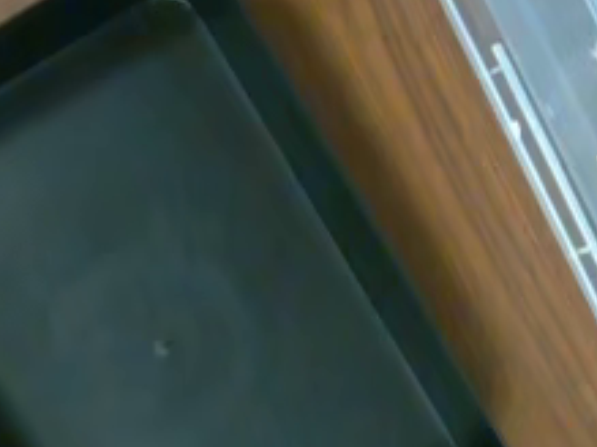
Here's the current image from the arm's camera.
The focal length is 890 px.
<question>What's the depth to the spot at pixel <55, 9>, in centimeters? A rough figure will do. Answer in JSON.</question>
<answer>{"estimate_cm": 35}</answer>
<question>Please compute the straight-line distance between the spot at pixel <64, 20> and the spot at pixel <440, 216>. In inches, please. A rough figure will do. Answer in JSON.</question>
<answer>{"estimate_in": 7}</answer>
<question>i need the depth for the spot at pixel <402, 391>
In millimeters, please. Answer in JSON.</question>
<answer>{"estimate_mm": 377}</answer>
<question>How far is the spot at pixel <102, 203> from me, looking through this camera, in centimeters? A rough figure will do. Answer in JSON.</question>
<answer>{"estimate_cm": 36}</answer>
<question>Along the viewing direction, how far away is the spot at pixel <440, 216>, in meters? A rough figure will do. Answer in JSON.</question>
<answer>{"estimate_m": 0.38}</answer>
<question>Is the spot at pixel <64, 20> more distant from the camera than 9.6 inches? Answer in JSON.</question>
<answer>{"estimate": true}</answer>
